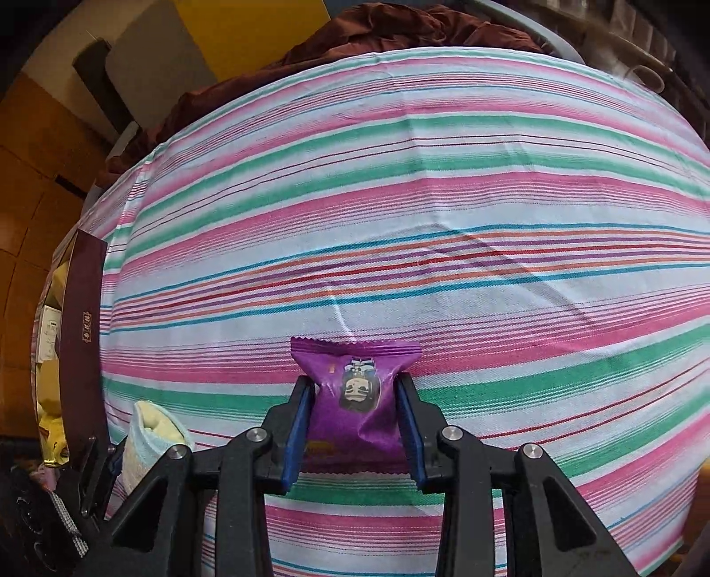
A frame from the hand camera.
<question>i need the depth for pixel <370, 398></question>
<answer>Roughly 9.8 centimetres from the viewpoint.</answer>
<question>How far off is pixel <513, 429> from pixel <370, 398>?</question>
<answer>Roughly 7.0 centimetres.</answer>
<question>How distant is pixel <222, 460> from pixel <312, 374>?</question>
<answer>Roughly 5.0 centimetres.</answer>
<question>From the camera, how far is pixel <312, 374>?</question>
<answer>Looks like 10.6 centimetres.</answer>
<question>I'd like to know the distance between pixel <341, 158> and pixel <170, 382>.</question>
<answer>Estimated: 19.2 centimetres.</answer>
<question>distance from camera to pixel <222, 460>?</question>
<answer>Depth: 6.4 centimetres.</answer>
